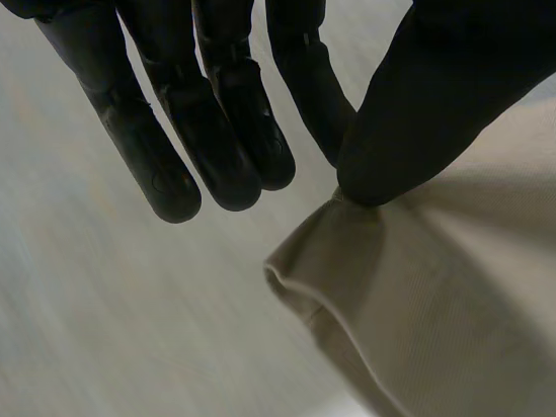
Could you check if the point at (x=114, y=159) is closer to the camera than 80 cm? yes
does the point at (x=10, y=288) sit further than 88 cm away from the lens no
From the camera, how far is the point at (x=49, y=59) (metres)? 0.582 m
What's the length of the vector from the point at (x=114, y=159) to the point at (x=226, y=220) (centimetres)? 18.3 cm
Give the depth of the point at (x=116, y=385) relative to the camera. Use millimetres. 539 mm
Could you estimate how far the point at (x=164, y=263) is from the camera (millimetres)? 565 mm
